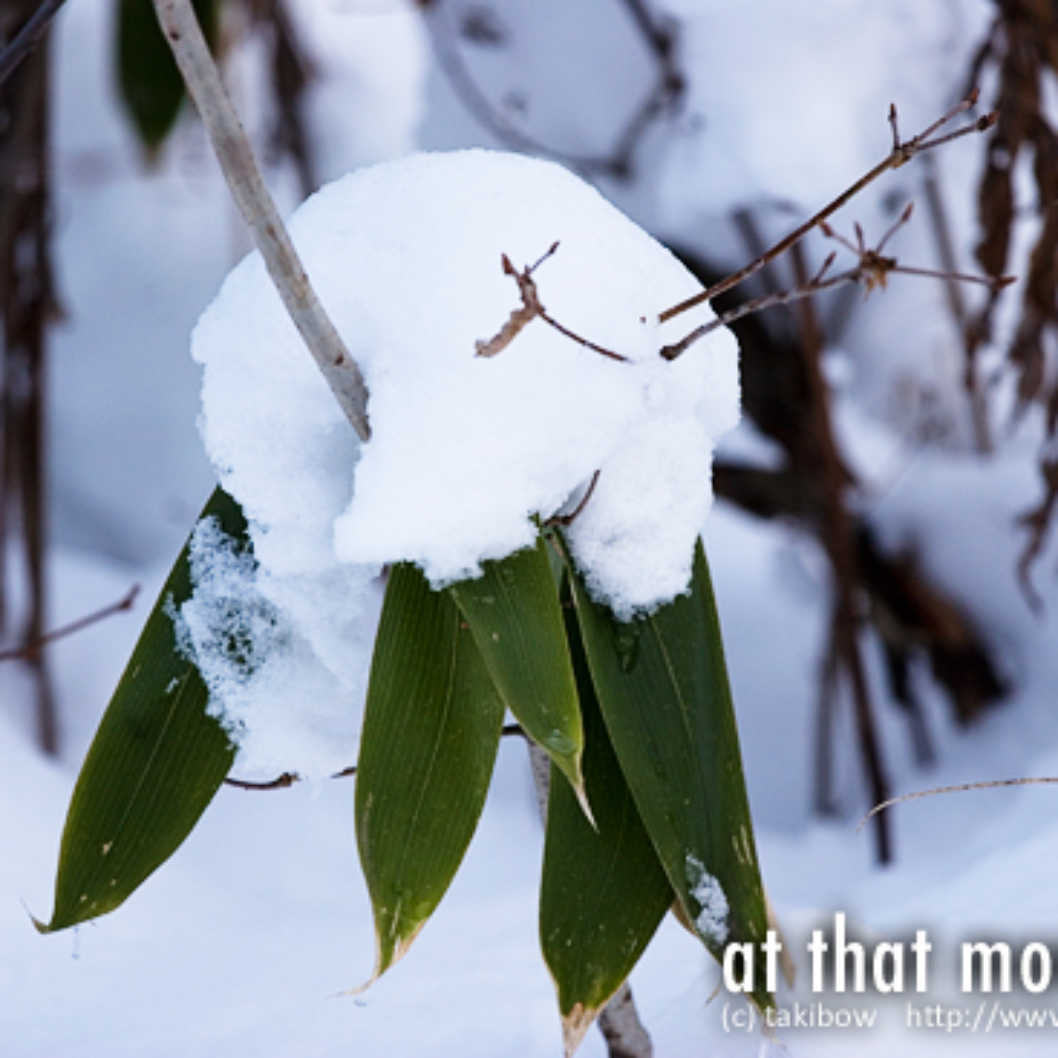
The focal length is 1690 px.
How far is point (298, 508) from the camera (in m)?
0.665
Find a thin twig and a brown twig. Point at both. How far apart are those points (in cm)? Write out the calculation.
Thin twig: pixel (825, 283), depth: about 57.8 cm
Brown twig: pixel (851, 194), depth: about 57.6 cm
Difference across the image: about 3.1 cm
Depth difference = 57.8 - 57.6 = 0.2 cm
Straight-line distance = sqrt(difference across the image^2 + depth difference^2) = sqrt(3.1^2 + 0.2^2) = 3.1 cm
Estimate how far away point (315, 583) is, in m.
0.692
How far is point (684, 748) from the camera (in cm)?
67.6
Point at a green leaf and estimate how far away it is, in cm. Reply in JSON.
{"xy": [681, 756], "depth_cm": 67.3}
